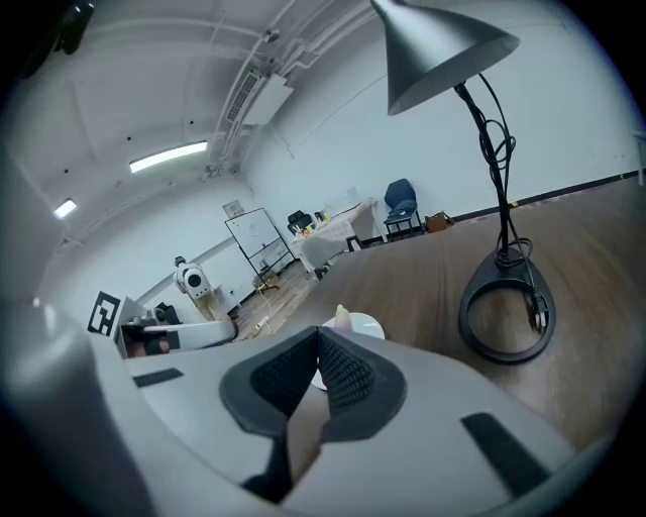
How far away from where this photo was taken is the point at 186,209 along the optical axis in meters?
2.740

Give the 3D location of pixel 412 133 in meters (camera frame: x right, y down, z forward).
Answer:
(1.118, -1.495, 1.419)

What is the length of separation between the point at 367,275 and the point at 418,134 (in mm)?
2084

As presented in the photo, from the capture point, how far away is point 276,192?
324.6 centimetres

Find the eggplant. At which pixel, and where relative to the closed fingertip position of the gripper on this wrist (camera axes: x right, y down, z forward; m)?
(341, 318), offset (0.045, 0.066, 0.168)

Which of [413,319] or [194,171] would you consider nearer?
[413,319]

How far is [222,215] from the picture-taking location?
3.274 m

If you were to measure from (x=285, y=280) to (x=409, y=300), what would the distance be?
320.1cm

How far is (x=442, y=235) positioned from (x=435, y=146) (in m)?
1.880

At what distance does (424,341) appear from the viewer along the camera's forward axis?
182mm

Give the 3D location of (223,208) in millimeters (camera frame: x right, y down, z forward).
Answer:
(-2398, -1154, 3306)

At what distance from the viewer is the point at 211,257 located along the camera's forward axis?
9.899 ft

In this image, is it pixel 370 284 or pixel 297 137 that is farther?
pixel 297 137

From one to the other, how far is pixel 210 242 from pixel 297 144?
2.778 metres

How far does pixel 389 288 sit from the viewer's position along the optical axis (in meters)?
0.328

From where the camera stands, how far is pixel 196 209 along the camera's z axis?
9.470 ft

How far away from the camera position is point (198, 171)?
2.753 metres

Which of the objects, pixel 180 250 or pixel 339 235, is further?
pixel 180 250
